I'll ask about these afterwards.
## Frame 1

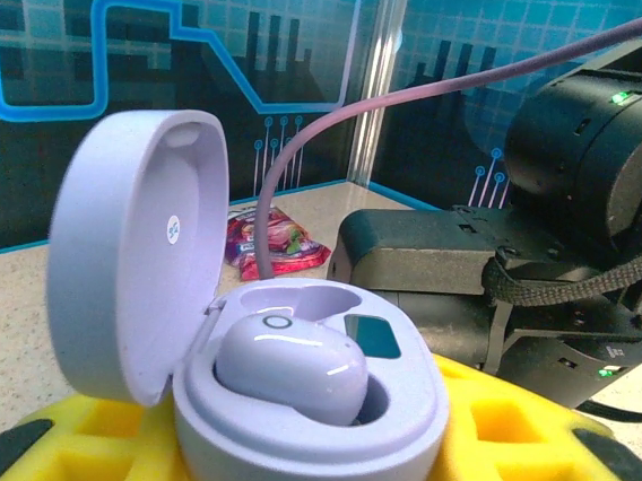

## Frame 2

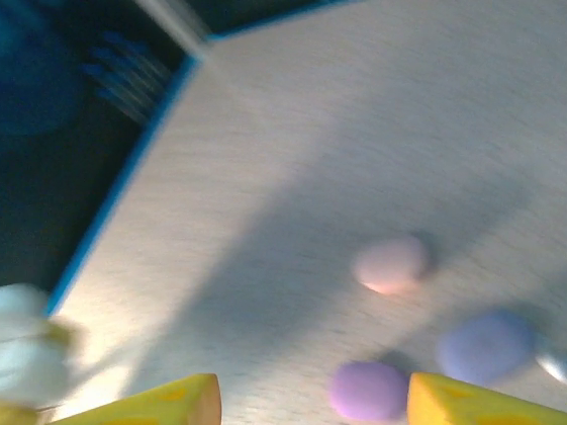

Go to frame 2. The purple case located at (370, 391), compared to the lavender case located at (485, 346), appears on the left side in the image.
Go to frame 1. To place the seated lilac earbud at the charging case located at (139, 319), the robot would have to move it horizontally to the left in the image.
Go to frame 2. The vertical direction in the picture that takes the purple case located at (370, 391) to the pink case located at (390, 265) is up.
